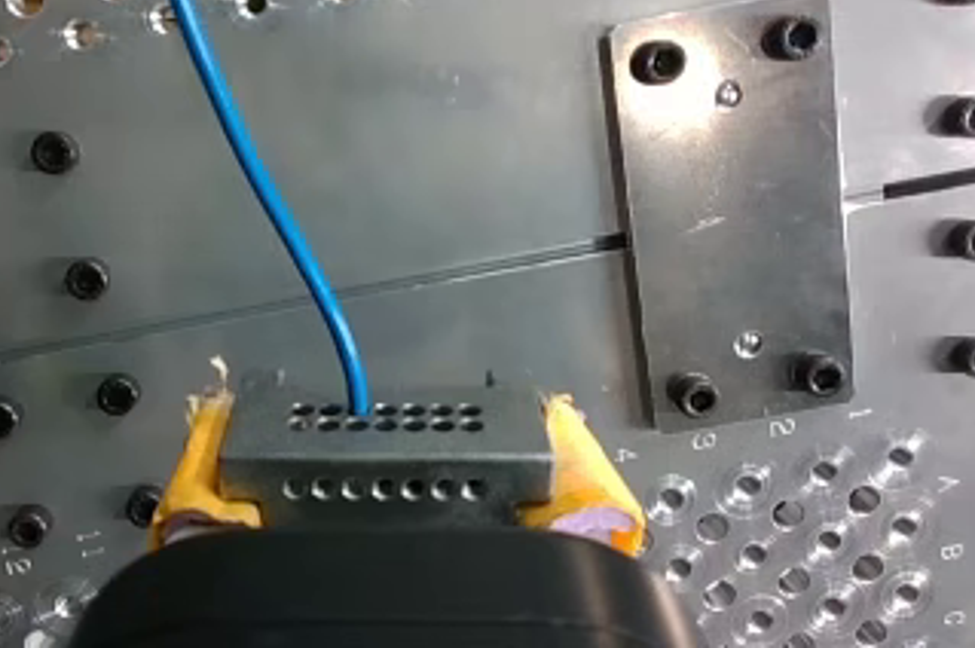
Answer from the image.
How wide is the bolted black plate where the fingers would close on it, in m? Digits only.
0.051
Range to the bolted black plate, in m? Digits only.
0.218
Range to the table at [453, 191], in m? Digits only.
0.220
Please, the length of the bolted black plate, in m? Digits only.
0.099
